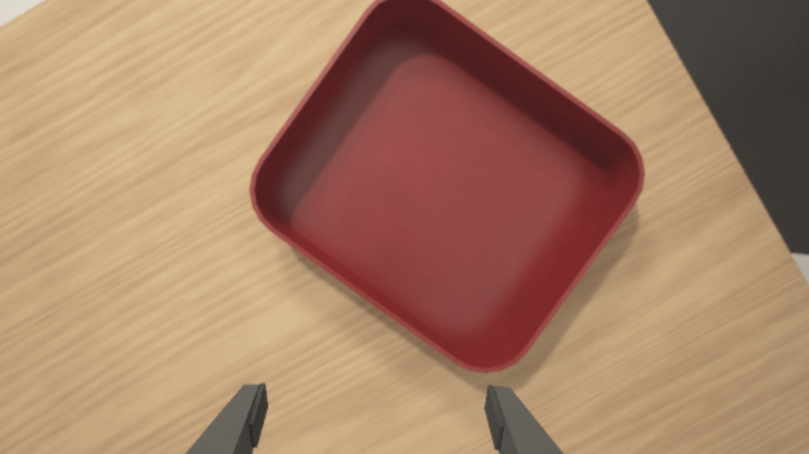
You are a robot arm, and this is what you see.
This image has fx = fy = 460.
tool tip to the bin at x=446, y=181, distance please
Give it in inches. Number only.
Answer: 10.6
Is the spot at x=706, y=322 leftward or rightward of the gripper?
Answer: right
What is the Euclidean distance from the gripper fingertips to the spot at x=710, y=193 in inches? Number only.
Answer: 15.3
Sideways adjustment for the spot at x=647, y=172 in inches? Number only. Use signs: + is right.
Answer: 9.1
From the tips of the fingers, how far forward along the approach axis is the spot at x=706, y=322 in inches? Number only.
Answer: 8.4
